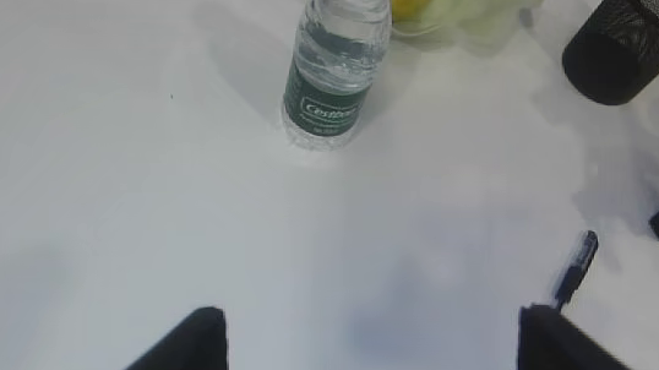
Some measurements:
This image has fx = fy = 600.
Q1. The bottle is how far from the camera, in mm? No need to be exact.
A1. 363 mm

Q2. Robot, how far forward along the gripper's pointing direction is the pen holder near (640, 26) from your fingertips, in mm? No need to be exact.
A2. 395 mm

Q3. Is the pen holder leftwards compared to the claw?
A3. no

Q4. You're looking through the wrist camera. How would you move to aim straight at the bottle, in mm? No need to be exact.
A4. 20 mm left, 25 mm up

